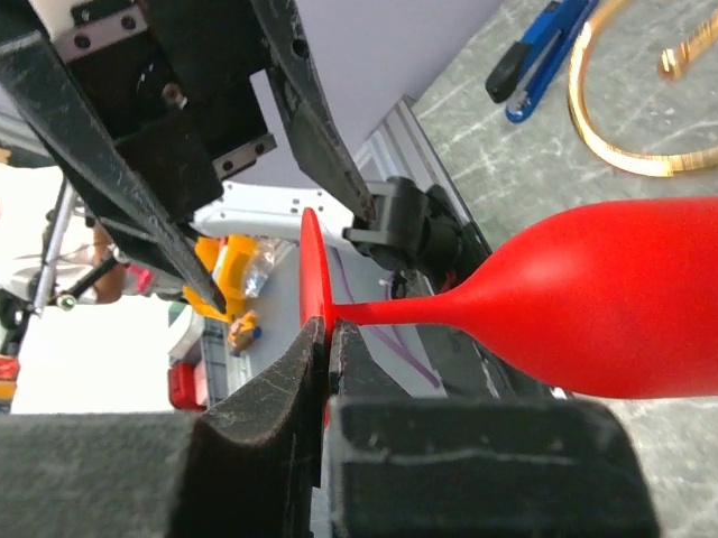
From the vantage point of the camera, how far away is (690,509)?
0.349 meters

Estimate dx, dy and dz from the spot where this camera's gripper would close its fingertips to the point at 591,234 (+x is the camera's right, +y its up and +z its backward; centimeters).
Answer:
(8.7, 3.0, -1.7)

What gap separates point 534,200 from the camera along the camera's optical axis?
52.2 centimetres

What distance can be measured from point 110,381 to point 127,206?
2.720 meters

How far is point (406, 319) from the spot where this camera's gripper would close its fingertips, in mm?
33

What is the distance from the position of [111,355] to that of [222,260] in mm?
2092

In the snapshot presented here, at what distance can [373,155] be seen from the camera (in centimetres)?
77.4

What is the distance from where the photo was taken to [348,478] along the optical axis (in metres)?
0.031

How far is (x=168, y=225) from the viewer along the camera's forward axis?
0.191m

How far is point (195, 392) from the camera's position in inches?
99.80

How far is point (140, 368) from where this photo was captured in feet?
8.770

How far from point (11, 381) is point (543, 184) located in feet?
8.862

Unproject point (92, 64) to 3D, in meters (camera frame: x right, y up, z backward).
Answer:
(-0.110, 0.085, -0.198)

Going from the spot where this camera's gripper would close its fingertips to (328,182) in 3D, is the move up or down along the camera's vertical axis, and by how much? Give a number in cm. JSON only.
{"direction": "up", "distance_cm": 5.9}

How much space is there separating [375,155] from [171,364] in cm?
238.8

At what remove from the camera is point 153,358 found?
275.7 centimetres

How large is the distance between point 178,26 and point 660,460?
16.87 inches

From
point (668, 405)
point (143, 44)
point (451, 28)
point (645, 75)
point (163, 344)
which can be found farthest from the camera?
point (163, 344)

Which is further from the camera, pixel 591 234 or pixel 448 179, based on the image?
pixel 448 179

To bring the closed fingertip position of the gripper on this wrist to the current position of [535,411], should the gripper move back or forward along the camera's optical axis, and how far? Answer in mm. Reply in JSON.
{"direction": "back", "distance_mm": 115}

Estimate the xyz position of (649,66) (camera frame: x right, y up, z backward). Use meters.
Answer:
(0.278, 0.194, -0.464)

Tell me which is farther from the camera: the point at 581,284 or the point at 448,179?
the point at 448,179

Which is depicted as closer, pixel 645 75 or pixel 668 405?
pixel 668 405

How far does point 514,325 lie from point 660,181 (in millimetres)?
349

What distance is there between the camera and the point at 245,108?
0.244m

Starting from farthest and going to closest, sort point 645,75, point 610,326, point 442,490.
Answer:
point 645,75, point 610,326, point 442,490

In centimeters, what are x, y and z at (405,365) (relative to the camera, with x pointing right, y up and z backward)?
(5.7, -11.8, -59.6)
